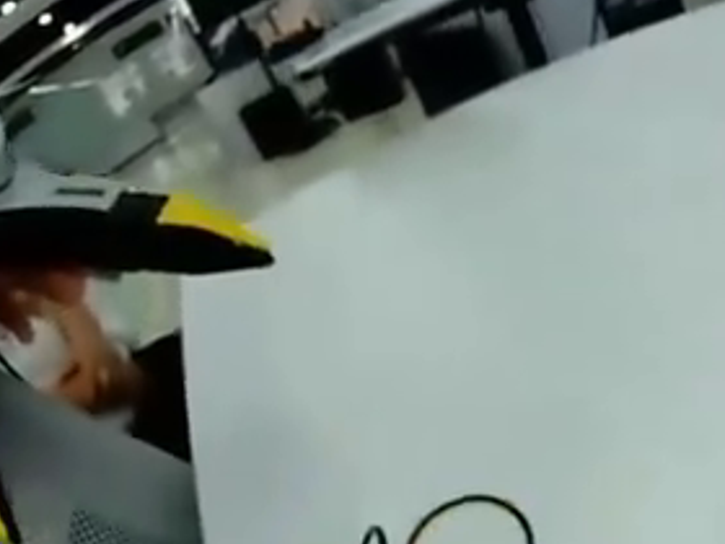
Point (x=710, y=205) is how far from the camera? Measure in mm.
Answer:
Estimated at 247 mm.
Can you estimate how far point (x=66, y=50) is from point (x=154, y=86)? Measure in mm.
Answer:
Just about 1048 mm.
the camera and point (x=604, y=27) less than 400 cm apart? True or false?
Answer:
True.
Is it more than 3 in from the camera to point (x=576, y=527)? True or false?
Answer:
True.
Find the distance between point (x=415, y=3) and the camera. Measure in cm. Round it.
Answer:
Looks like 60 cm.
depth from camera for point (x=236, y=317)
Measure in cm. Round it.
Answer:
36 cm or so.
